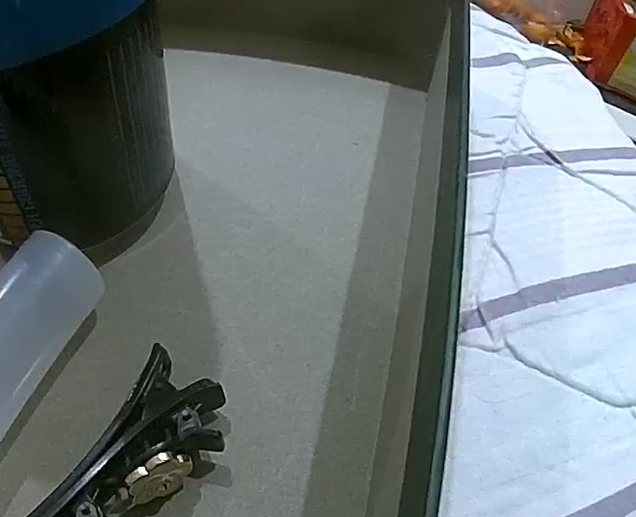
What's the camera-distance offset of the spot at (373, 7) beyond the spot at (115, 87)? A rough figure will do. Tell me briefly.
Around 10 centimeters, I think.
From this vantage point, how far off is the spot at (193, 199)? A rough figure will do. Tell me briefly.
It's 18 centimeters away.
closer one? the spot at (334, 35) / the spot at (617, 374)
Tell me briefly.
That would be the spot at (617, 374).
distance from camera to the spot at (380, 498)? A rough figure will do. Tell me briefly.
It's about 12 centimeters away.
